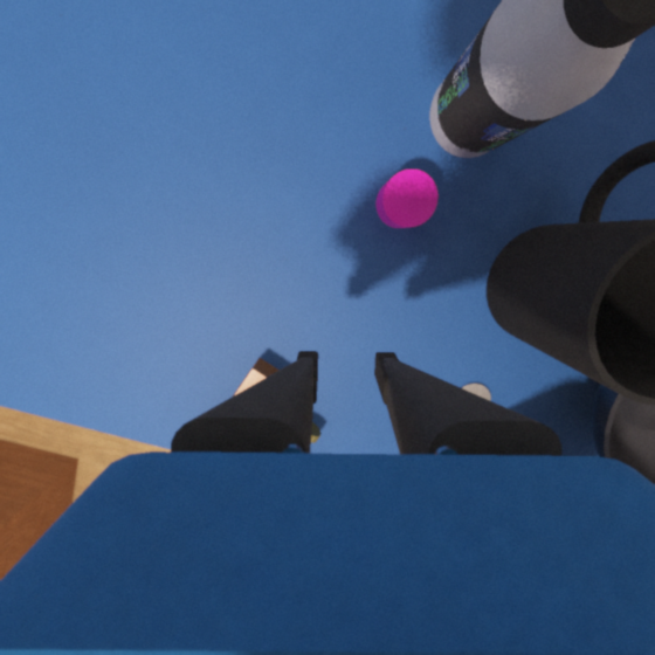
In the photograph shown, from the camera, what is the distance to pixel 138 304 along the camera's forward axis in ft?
0.79

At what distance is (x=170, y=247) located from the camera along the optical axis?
23.2cm

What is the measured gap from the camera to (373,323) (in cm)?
24.4

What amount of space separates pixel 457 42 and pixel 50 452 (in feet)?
4.84

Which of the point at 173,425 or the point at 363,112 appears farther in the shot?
the point at 173,425

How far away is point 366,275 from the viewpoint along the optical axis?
0.774 ft

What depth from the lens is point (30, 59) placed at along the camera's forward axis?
0.677ft

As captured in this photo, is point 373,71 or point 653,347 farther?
point 373,71

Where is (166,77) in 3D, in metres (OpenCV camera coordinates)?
(-0.093, -0.144, 0.208)

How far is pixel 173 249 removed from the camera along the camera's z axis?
23.2 centimetres

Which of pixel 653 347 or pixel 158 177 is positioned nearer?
pixel 653 347

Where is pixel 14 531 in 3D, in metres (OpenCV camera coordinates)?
(-0.822, 0.536, 0.950)

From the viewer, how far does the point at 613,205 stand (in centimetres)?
22.5

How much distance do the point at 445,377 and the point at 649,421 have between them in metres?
0.15

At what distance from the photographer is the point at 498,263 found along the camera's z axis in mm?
226

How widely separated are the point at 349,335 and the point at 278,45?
175 millimetres

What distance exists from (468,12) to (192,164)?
7.01 inches
